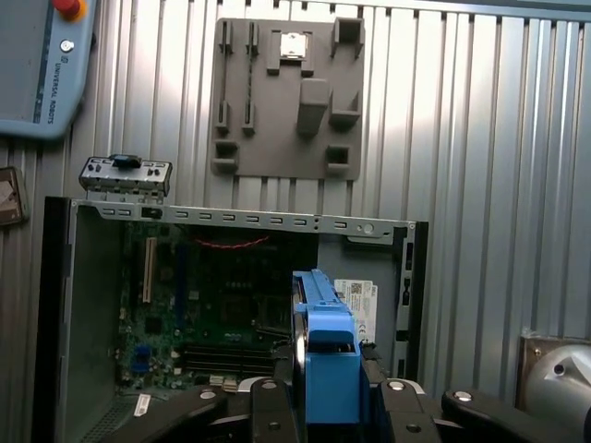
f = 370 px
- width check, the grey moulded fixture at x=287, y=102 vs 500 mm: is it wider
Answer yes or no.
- no
